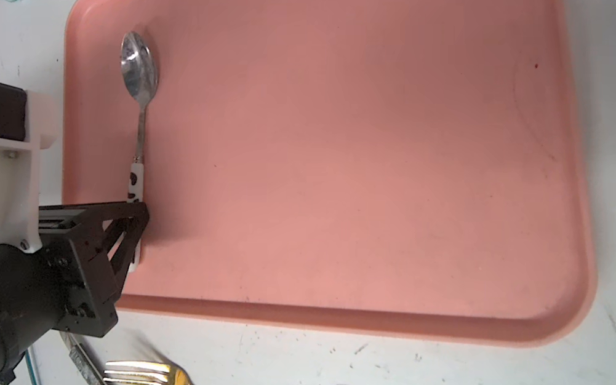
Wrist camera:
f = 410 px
1. Farther one, the spot at (541, 321) or the spot at (346, 344)?
The spot at (346, 344)
2. The spot at (215, 171) and the spot at (576, 96): which of them is farther from the lens?
The spot at (215, 171)
3. Which has the larger distance to the camera, the spot at (491, 243) or the spot at (212, 87)?
The spot at (212, 87)
4. What's the as-the-crow-flies distance from the spot at (576, 96) to the spot at (346, 344)?
17 centimetres
5. What's the camera's distance to the spot at (546, 357)?
23 centimetres
